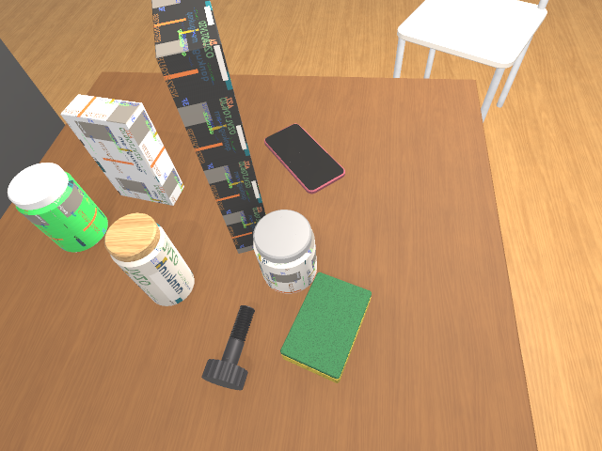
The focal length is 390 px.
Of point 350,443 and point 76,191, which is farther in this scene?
point 76,191

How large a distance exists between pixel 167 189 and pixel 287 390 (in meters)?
0.34

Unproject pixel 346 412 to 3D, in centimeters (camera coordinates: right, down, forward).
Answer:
(5.0, 20.7, 42.8)

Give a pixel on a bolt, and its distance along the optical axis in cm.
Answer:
(228,366), 42.1 cm

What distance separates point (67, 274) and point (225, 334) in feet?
0.84

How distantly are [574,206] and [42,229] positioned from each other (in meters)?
1.73

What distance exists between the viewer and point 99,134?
0.51 m

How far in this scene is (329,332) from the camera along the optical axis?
0.45 metres

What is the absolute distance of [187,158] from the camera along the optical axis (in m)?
0.67

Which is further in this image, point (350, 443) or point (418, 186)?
point (418, 186)

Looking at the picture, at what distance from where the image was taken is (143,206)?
0.61 m

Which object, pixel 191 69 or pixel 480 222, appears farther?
pixel 480 222

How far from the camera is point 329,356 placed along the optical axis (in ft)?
1.43

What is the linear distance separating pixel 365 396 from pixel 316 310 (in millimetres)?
109

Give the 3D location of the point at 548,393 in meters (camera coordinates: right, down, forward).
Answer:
(0.738, 0.500, 1.153)

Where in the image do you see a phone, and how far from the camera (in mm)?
[304, 158], 636 mm

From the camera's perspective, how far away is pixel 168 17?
1.088 feet

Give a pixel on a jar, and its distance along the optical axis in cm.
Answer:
(285, 251), 43.8 cm

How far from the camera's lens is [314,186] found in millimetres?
601

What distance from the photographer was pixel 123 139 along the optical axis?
50.0cm

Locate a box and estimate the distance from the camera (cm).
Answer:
[209,110], 34.9 cm
